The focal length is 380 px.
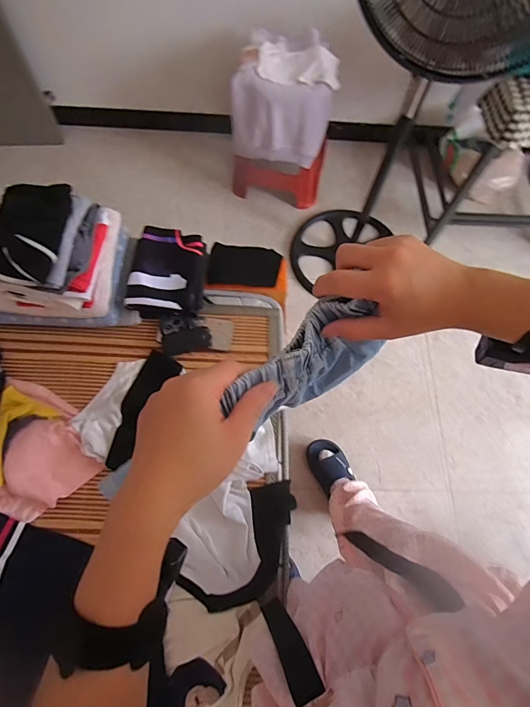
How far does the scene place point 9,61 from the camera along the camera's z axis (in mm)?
1543

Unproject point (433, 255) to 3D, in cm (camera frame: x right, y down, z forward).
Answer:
(13.4, -7.7, 29.9)

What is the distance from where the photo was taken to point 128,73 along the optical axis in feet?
5.801

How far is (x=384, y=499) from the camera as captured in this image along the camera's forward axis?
4.009 feet

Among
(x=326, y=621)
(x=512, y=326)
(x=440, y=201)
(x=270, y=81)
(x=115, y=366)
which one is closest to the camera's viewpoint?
(x=512, y=326)

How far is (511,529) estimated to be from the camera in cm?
122.8

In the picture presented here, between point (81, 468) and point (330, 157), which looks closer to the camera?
point (81, 468)

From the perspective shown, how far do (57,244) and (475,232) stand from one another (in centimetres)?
167.9

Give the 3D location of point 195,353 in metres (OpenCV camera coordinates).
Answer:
(-0.158, -0.001, 0.864)

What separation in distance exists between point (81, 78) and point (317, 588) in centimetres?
215.4

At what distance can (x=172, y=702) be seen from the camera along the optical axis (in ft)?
2.092

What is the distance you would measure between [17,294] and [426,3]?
3.382 ft

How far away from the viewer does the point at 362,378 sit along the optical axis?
4.535ft

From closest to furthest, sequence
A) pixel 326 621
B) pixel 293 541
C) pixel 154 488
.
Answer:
1. pixel 154 488
2. pixel 326 621
3. pixel 293 541

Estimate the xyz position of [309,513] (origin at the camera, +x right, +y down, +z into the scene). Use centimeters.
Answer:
(14.1, 51.1, 120.5)

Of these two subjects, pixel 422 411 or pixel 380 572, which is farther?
pixel 422 411

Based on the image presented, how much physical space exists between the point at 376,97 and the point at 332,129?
0.947ft

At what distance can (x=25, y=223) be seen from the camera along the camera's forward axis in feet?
2.166

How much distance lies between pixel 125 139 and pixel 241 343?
1510 millimetres

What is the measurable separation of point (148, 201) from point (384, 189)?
1091 millimetres

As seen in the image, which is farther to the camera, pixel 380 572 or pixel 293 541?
pixel 293 541

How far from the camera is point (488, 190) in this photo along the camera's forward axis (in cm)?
177.6

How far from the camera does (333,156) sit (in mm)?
1799
